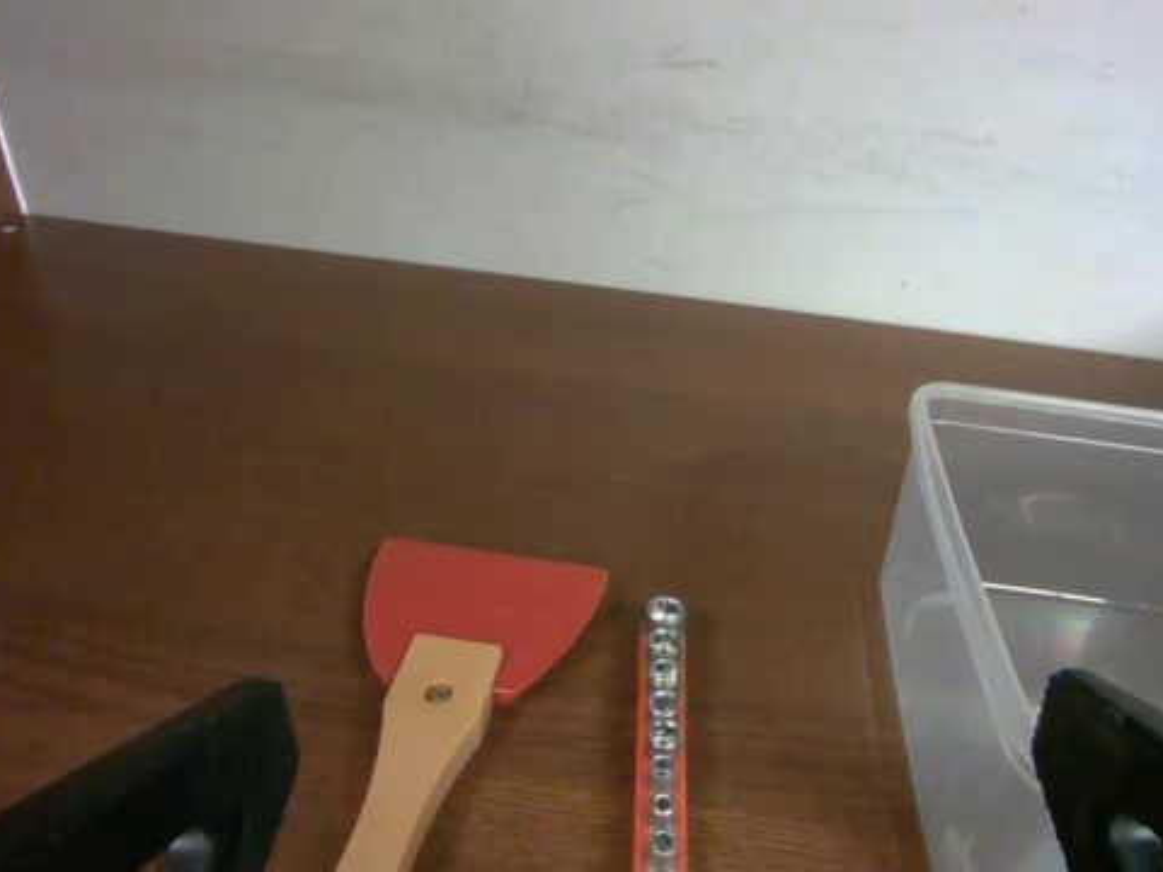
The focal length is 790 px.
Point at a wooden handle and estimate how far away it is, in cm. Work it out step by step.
Position in the image: (444, 679)
Endpoints: (379, 747), (458, 770)
Size in pixels = √((458 − 379)² + (770 − 747)²) = 82 px
Real size ≈ 2.6 cm
Depth = focal length × real size / size in pixels = 790 × 2.6 / 82 = 25.0 cm
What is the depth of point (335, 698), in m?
0.284
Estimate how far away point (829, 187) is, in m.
0.571
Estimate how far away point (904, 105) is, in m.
0.538
